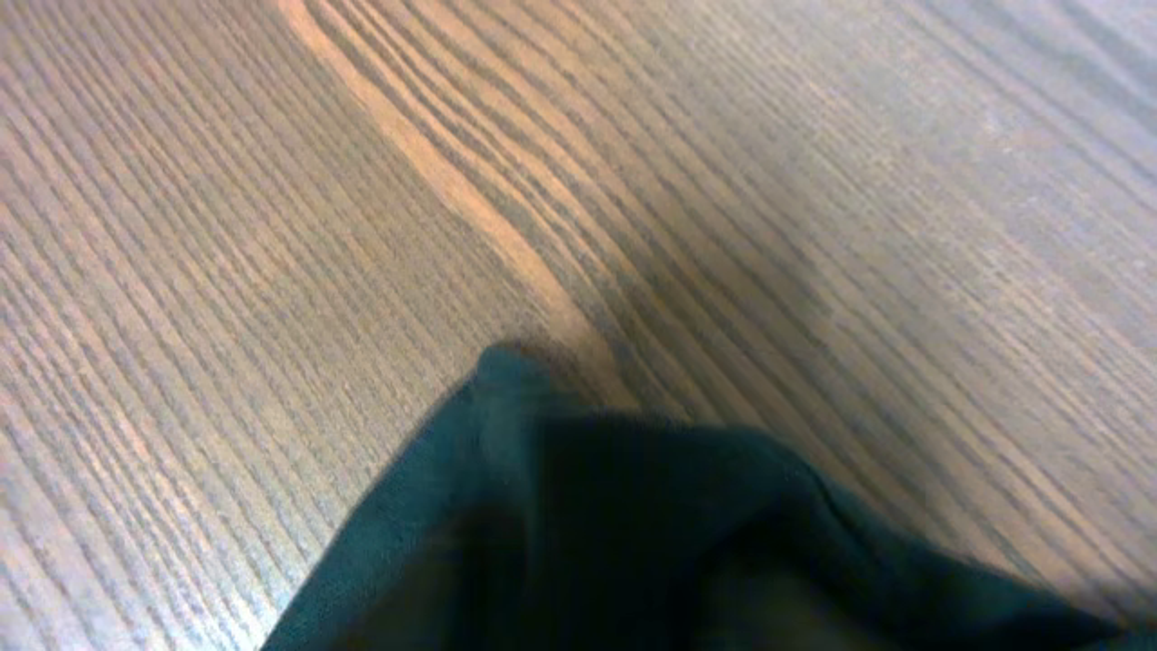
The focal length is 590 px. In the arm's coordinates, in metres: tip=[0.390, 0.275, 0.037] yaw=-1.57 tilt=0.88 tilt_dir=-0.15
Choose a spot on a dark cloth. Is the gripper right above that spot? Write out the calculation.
Dark cloth: pixel (564, 527)
Going straight down, the gripper lands at: (545, 545)
Error right in the picture ≈ 0.004 m
Error up in the picture ≈ 0.004 m
Picture right, in the arm's axes = (cos(yaw), sin(yaw)) = (cos(-1.57), sin(-1.57)) = (0.001, -1.000)
Picture up, in the arm's axes = (-sin(yaw), cos(yaw)) = (1.000, 0.001)
Move = error right * picture right + error up * picture up = 0.004 * (0.001, -1.000) + 0.004 * (1.000, 0.001) = (0.004, -0.004) m
Goal = tip + move = (0.390, 0.275) + (0.004, -0.004) = (0.394, 0.271) m
Length of the move = sqrt(0.004^2 + (-0.004)^2) = 0.006 m
Lined up (within 0.02 m)? 0.006 < 0.02, so yes
